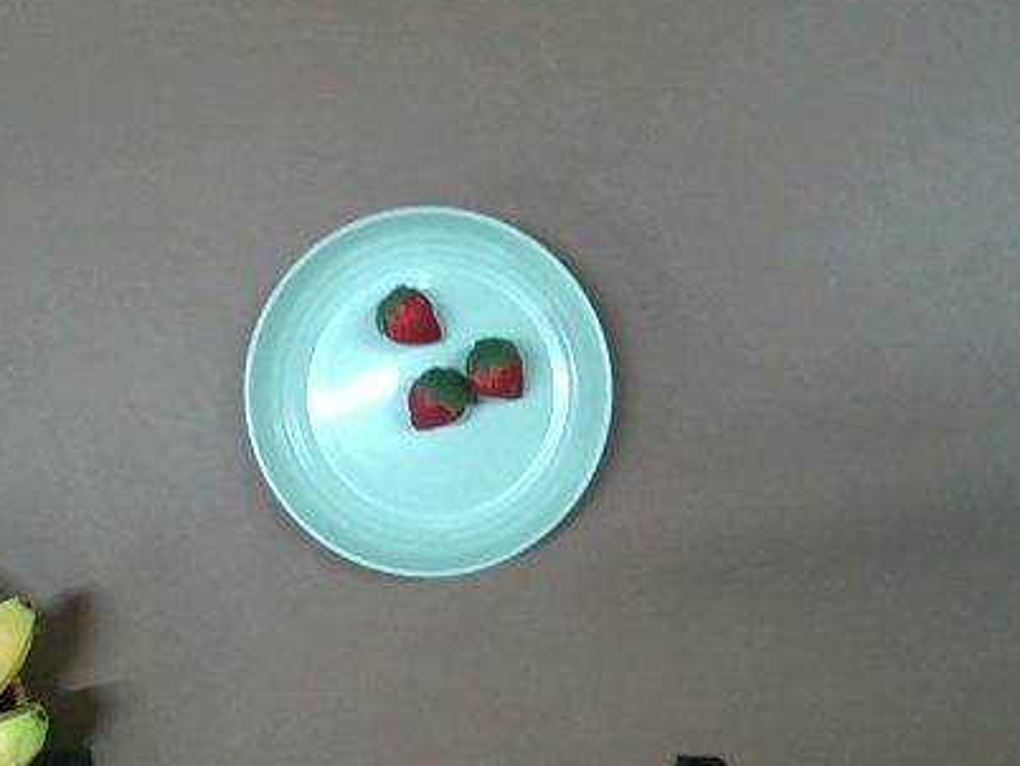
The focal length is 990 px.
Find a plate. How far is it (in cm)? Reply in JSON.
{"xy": [364, 478], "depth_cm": 55.3}
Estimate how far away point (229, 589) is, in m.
0.567
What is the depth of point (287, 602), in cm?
56.5
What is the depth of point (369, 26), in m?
0.549
